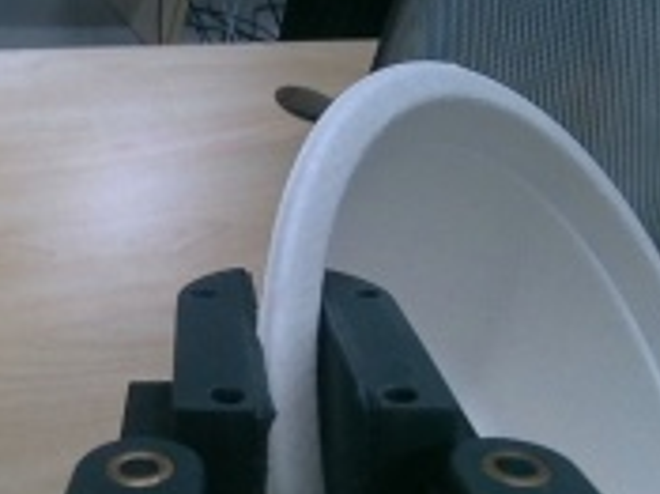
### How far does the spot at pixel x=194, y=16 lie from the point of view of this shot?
81.0 inches

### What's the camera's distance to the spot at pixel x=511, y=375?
8.3 inches

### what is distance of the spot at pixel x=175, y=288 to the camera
14.9 inches

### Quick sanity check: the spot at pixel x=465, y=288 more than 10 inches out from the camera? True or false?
False

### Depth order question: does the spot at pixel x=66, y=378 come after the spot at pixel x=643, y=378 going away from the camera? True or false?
True

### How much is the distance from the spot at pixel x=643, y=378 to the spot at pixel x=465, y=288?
2.0 inches

